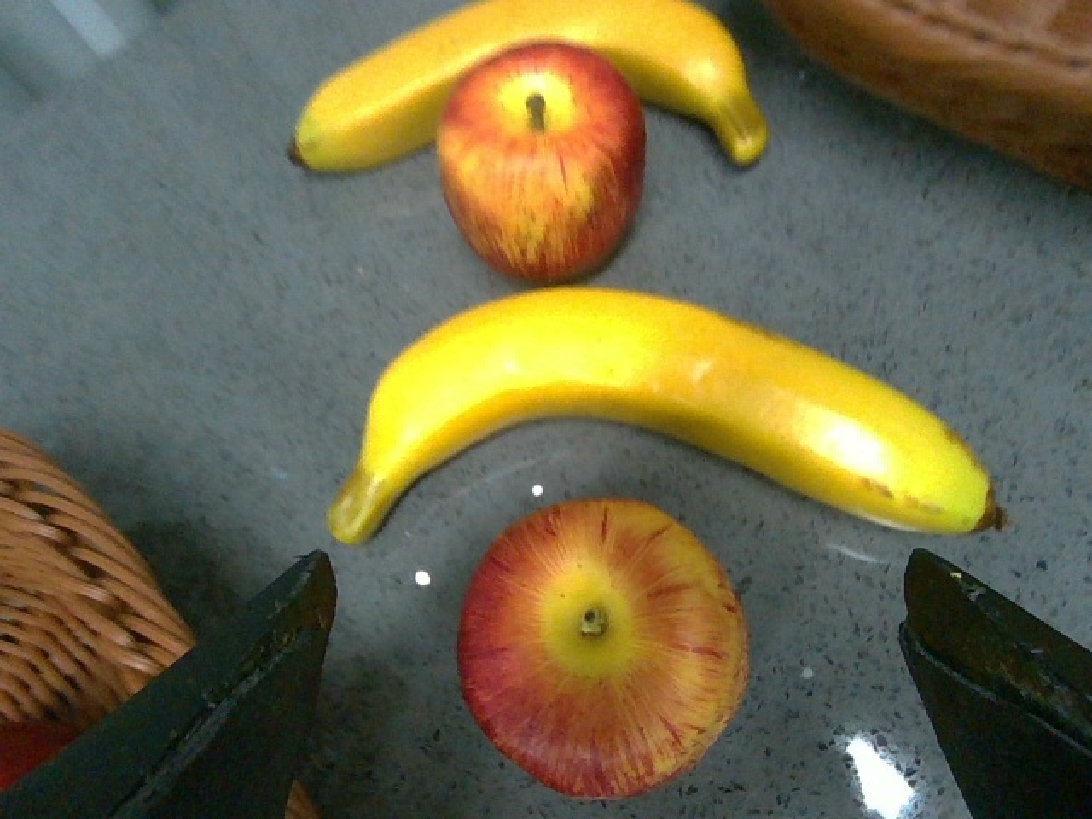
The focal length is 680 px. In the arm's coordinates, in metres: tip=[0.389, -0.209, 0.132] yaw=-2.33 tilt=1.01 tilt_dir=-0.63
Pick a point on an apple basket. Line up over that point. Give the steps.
Apple basket: pixel (89, 623)
Where the gripper would land: (628, 620)
Error right in the image ≈ -0.127 m
Error up in the image ≈ 0.001 m
Image right, in the arm's axes = (cos(yaw), sin(yaw)) = (cos(-2.33), sin(-2.33)) = (-0.688, -0.725)
Image up, in the arm's axes = (-sin(yaw), cos(yaw)) = (0.725, -0.688)
Move = error right × image right + error up × image up = -0.127 × (-0.688, -0.725) + 0.001 × (0.725, -0.688) = (0.088, 0.091) m
New position = tip + move = (0.389, -0.209) + (0.088, 0.091) = (0.477, -0.118) m
Length of the move = √(0.088² + 0.091²) = 0.127 m
Already lined up (within 0.02 m)? 0.127 ≥ 0.02, so no
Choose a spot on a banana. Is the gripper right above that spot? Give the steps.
Banana: pixel (673, 367)
Where the gripper would land: (628, 620)
Error right in the image ≈ 0.014 m
Error up in the image ≈ 0.074 m
Image right, in the arm's axes = (cos(yaw), sin(yaw)) = (cos(-2.33), sin(-2.33)) = (-0.688, -0.725)
Image up, in the arm's axes = (-sin(yaw), cos(yaw)) = (0.725, -0.688)
Move = error right × image right + error up × image up = 0.014 × (-0.688, -0.725) + 0.074 × (0.725, -0.688) = (0.044, -0.061) m
New position = tip + move = (0.389, -0.209) + (0.044, -0.061) = (0.433, -0.270) m
Length of the move = √(0.044² + (-0.061)²) = 0.075 m
Lined up (within 0.02 m)? 0.075 ≥ 0.02, so no
